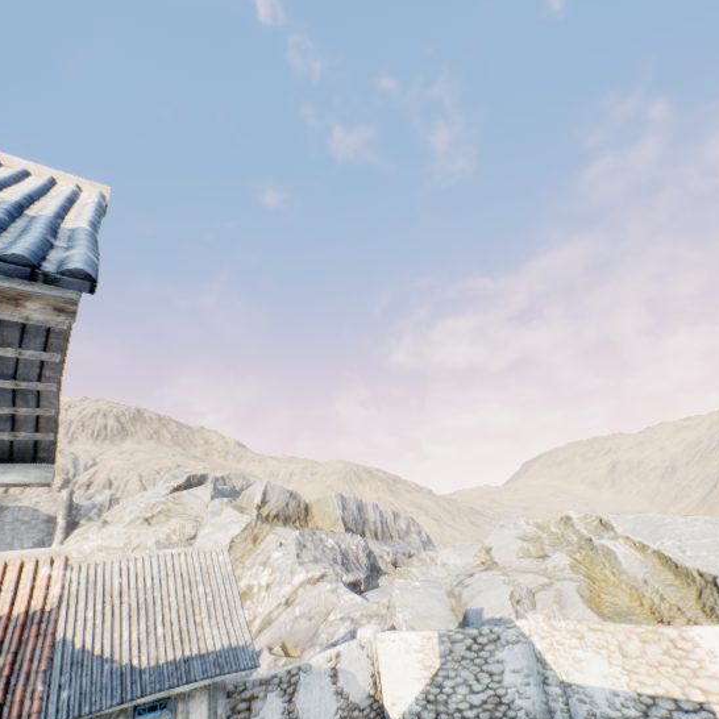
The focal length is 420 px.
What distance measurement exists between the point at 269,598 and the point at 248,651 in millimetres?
13273

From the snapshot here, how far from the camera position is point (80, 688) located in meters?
9.04

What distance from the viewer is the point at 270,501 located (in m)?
35.5

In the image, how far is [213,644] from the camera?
10738 millimetres

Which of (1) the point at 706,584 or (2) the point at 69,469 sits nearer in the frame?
(1) the point at 706,584

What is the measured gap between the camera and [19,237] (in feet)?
8.34

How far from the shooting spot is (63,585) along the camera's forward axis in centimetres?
732

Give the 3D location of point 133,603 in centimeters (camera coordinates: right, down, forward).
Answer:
(-580, 629, 1103)

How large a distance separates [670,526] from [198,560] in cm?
1788

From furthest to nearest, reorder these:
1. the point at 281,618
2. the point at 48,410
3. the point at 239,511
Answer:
the point at 239,511 → the point at 281,618 → the point at 48,410

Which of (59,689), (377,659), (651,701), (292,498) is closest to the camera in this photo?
(59,689)

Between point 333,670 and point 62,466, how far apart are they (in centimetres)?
7889

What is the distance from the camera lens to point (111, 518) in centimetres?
3948

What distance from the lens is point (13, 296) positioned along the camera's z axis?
2150mm

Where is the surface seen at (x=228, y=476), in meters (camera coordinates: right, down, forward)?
(-16.03, 14.33, 52.22)

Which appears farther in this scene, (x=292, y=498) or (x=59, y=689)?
(x=292, y=498)

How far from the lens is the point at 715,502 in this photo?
6469 centimetres

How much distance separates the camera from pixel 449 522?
75299 mm

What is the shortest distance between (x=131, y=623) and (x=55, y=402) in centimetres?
795

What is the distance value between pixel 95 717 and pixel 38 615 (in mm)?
4174

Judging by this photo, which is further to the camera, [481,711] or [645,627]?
[481,711]

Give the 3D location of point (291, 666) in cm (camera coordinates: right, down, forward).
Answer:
(-195, 892, 1237)

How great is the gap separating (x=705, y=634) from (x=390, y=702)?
9.58 meters
